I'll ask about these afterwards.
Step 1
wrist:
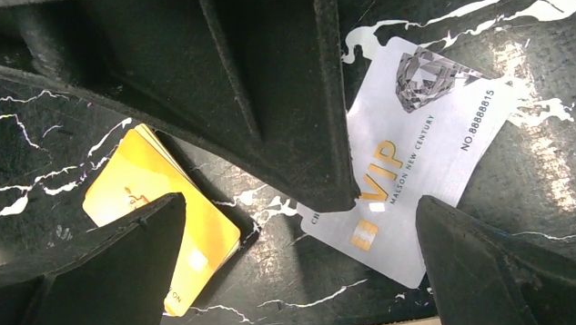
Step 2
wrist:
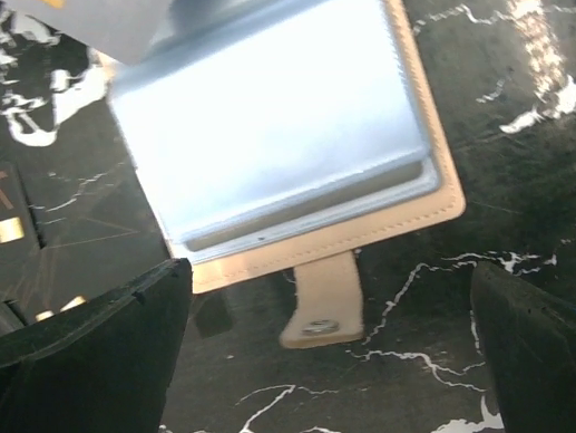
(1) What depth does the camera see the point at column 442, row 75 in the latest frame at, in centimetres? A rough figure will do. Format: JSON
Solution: {"result_cm": 15}
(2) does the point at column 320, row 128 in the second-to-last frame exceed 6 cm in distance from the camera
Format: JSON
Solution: {"result": true}
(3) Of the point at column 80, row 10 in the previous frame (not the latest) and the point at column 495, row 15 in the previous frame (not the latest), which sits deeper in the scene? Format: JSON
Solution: {"result": "point at column 495, row 15 in the previous frame (not the latest)"}
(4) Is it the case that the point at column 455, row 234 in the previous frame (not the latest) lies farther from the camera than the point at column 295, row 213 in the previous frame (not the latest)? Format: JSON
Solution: {"result": false}
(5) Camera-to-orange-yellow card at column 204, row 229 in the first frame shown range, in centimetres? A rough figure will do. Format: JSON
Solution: {"result_cm": 19}
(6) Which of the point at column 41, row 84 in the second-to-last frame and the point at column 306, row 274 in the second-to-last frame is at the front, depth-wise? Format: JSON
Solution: {"result": "point at column 41, row 84 in the second-to-last frame"}
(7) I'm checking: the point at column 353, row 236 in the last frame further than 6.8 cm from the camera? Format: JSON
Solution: {"result": true}
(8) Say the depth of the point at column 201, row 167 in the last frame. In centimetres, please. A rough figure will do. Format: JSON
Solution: {"result_cm": 17}
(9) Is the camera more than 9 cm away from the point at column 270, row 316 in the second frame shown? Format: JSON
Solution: {"result": true}
